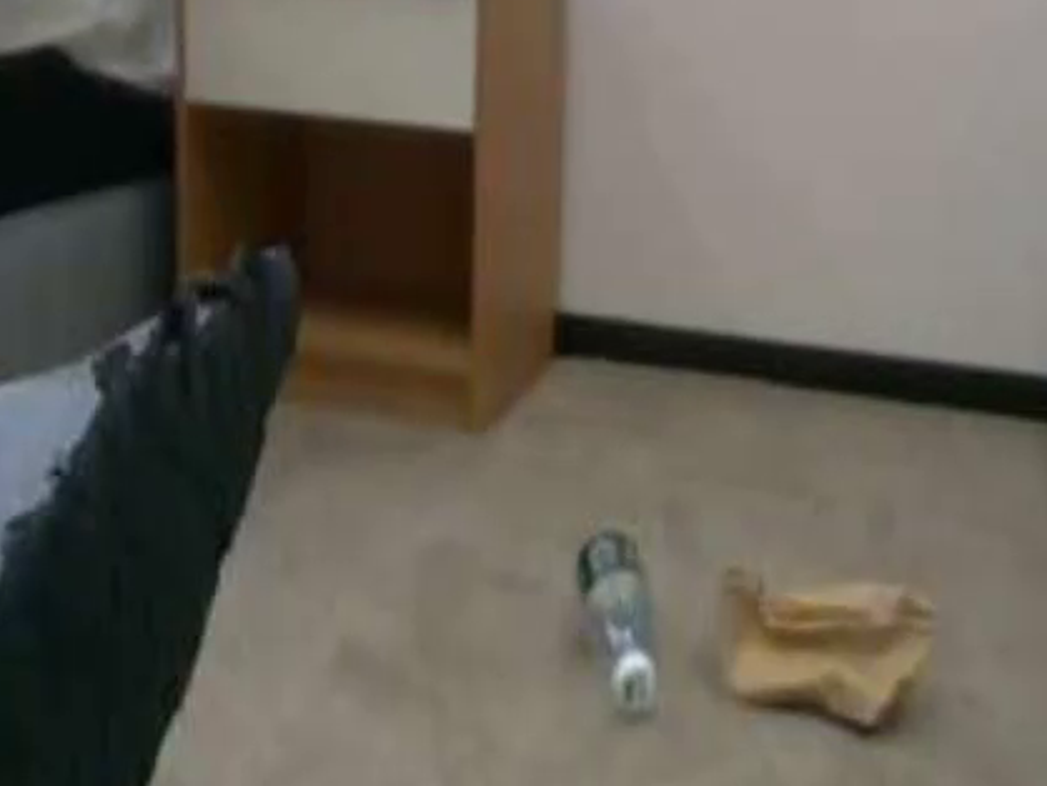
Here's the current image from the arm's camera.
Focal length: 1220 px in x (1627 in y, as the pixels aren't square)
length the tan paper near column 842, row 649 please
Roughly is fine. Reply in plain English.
Somewhere around 167 mm.

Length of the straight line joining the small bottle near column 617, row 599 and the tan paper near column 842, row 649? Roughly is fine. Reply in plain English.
187 mm

